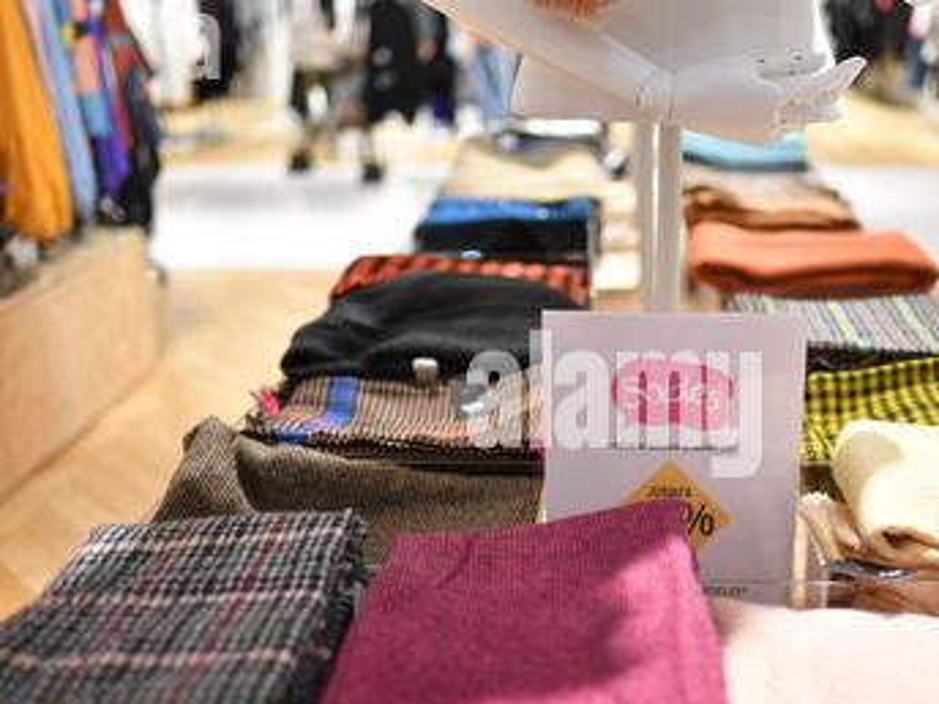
In the comparison between the orange folded garment at pixel (809, 263) and the brown plaid fabric at pixel (339, 489), the closer to the camera is the brown plaid fabric.
The red folded garment at pixel (525, 678) sits 1.3 metres from the camera.
